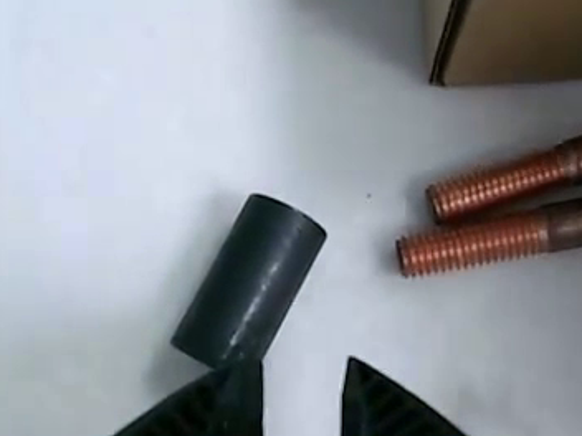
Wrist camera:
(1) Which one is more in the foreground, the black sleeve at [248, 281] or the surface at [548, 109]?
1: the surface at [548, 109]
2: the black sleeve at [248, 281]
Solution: 2: the black sleeve at [248, 281]
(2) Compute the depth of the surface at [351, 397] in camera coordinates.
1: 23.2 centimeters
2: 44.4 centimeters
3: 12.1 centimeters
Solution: 3: 12.1 centimeters
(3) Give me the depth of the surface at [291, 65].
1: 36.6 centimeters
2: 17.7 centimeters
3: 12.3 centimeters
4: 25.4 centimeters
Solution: 2: 17.7 centimeters
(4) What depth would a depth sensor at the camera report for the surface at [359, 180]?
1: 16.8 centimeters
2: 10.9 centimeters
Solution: 1: 16.8 centimeters
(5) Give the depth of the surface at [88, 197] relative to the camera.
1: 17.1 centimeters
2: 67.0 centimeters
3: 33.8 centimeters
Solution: 1: 17.1 centimeters
